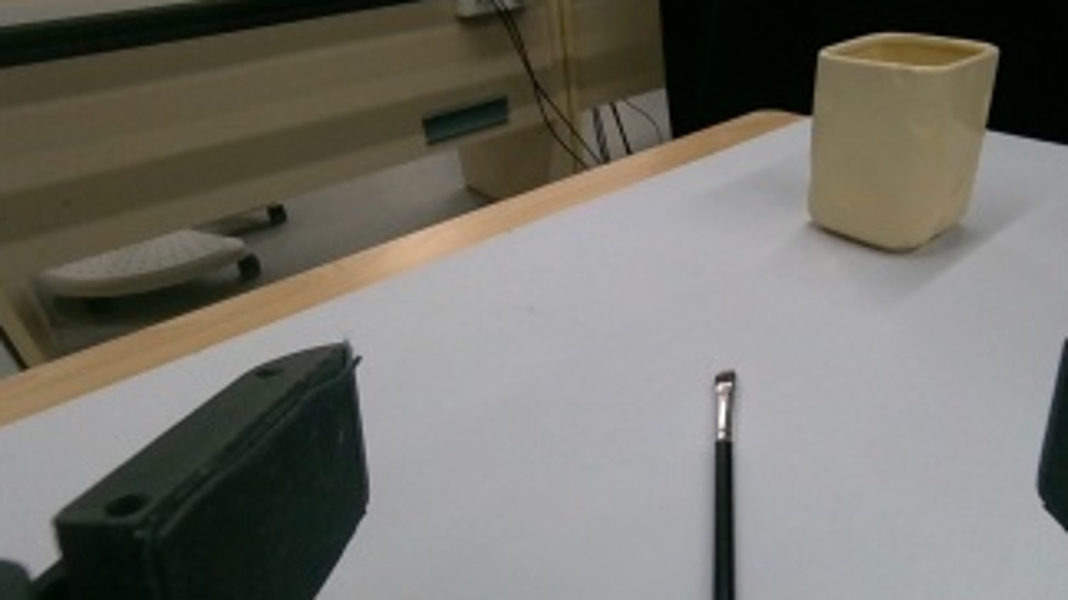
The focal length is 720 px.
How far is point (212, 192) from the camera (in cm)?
130.4
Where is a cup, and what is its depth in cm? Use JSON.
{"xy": [904, 87], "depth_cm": 37.6}
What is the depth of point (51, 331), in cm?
156.0
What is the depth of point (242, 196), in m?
1.34
